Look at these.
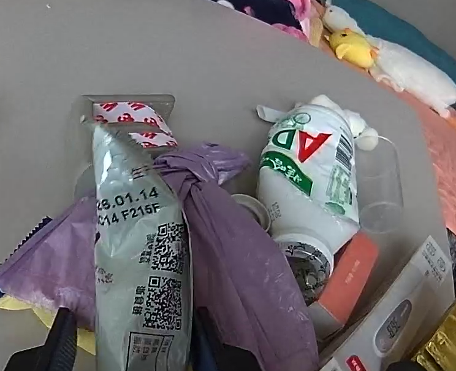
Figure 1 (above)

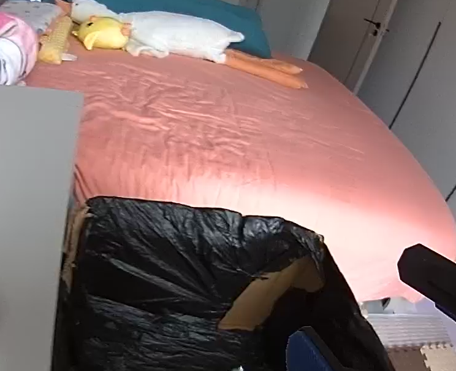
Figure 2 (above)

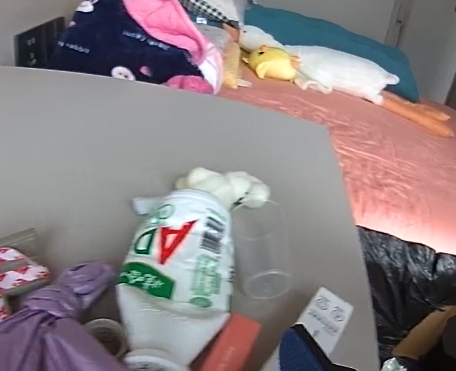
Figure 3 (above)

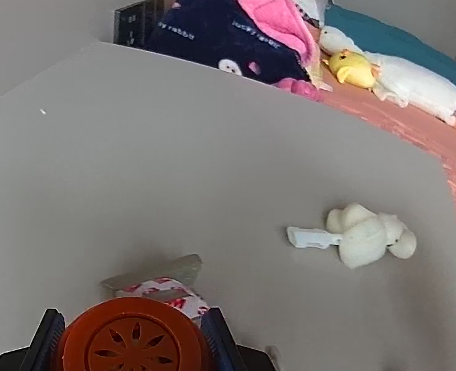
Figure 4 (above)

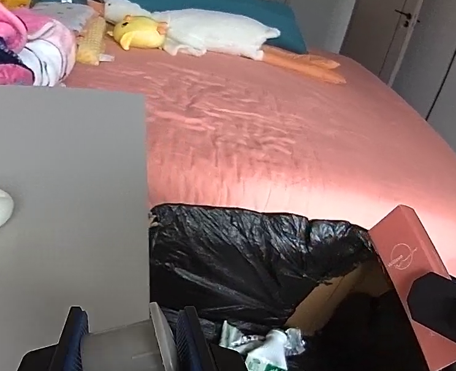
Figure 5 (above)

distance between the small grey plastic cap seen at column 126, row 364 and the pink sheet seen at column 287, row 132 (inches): 42.3
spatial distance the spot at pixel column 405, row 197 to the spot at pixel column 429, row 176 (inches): 9.9
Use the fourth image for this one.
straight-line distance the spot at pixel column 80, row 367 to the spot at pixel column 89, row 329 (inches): 0.4
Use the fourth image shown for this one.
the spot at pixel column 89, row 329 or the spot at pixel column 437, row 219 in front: spot at pixel column 89, row 329
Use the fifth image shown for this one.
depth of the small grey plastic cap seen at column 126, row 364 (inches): 3.5
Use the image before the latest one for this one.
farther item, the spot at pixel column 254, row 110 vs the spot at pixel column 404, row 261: spot at pixel column 254, row 110
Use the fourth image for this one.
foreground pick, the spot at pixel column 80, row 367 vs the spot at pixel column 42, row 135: spot at pixel column 80, row 367
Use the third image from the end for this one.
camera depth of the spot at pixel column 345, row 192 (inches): 15.2
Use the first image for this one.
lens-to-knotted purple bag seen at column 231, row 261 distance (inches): 5.6
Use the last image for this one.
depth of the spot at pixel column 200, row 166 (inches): 34.1
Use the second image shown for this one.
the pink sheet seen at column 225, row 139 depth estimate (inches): 43.0
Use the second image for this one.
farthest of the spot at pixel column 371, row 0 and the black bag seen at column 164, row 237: spot at pixel column 371, row 0
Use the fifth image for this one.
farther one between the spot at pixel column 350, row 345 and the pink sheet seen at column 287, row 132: pink sheet seen at column 287, row 132
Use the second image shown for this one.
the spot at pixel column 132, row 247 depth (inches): 17.7
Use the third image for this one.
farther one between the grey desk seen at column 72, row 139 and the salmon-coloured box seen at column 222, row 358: grey desk
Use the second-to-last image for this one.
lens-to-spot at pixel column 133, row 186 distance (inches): 10.4
